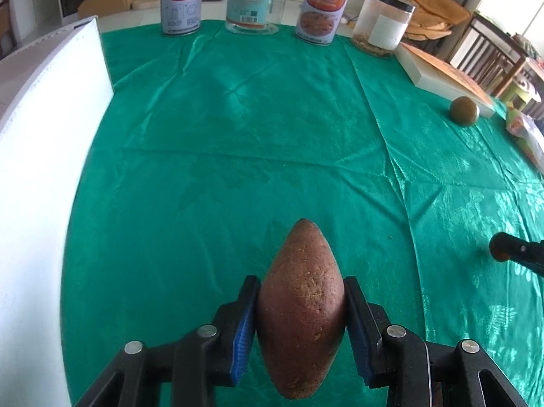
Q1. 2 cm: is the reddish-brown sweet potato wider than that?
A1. yes

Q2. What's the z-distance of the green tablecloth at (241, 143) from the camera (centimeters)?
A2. ~20.4 cm

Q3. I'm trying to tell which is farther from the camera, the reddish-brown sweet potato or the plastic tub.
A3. the plastic tub

